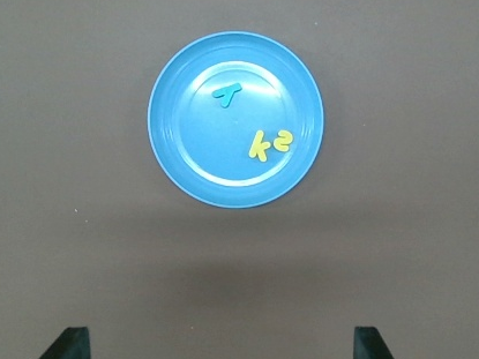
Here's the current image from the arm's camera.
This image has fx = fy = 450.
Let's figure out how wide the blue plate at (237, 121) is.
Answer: Approximately 19.8cm.
